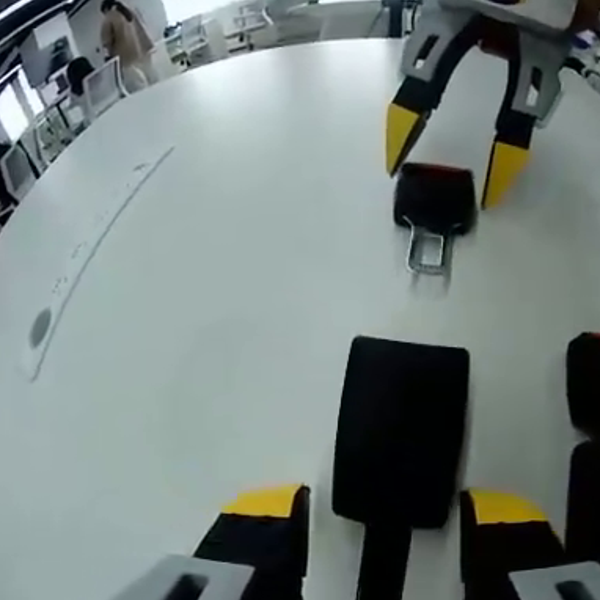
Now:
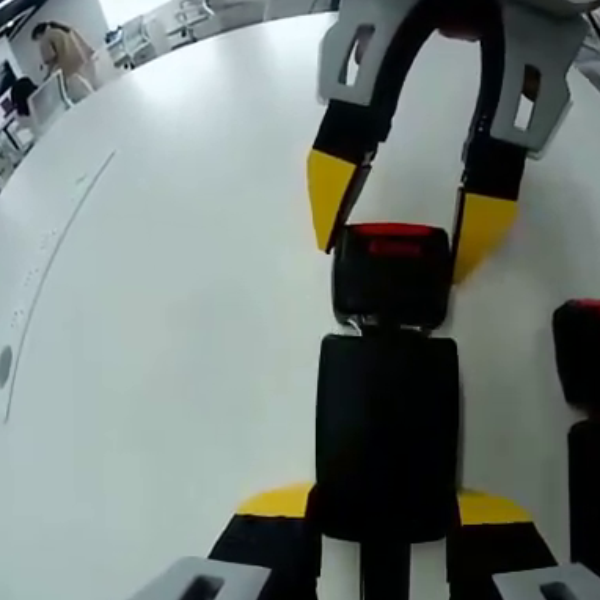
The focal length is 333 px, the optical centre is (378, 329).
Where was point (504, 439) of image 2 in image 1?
[511, 451]
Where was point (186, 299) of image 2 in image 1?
[230, 289]
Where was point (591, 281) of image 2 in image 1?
out of view
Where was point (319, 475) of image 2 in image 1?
[336, 462]
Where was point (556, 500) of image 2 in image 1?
[553, 515]
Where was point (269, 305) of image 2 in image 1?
[309, 305]
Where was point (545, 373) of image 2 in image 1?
[555, 395]
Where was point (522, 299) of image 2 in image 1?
[540, 326]
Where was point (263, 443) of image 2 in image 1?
[287, 428]
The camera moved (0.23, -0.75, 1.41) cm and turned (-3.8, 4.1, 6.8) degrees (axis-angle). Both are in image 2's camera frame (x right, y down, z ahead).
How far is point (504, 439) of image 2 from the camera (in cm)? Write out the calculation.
In image 1: (511, 451)
Lens distortion: too large to triangulate
Depth ~ 12.9 cm
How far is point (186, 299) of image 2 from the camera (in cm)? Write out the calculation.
In image 1: (230, 289)
Lens distortion: too large to triangulate
Depth ~ 15.8 cm
